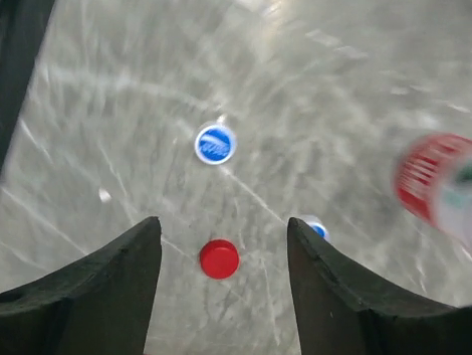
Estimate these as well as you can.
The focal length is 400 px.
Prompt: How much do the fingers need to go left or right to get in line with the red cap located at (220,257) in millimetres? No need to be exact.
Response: Left by 8 millimeters.

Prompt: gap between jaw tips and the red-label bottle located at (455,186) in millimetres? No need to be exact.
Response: 149 millimeters.

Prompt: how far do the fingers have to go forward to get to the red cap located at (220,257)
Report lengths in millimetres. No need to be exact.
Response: 74 millimeters.

